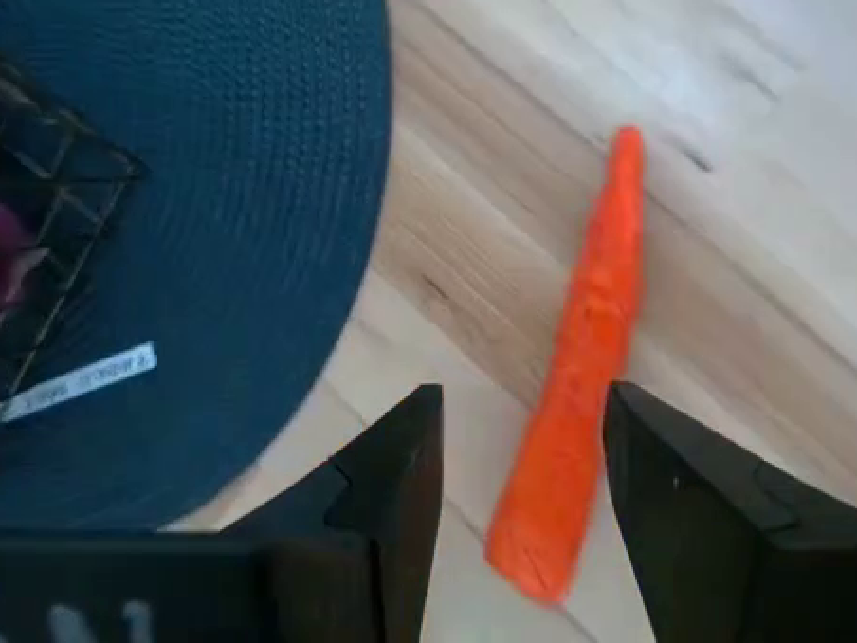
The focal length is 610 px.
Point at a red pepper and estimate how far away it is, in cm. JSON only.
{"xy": [592, 367], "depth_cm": 17.7}
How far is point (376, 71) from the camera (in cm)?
19.9
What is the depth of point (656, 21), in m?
0.178
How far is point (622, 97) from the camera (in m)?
0.183
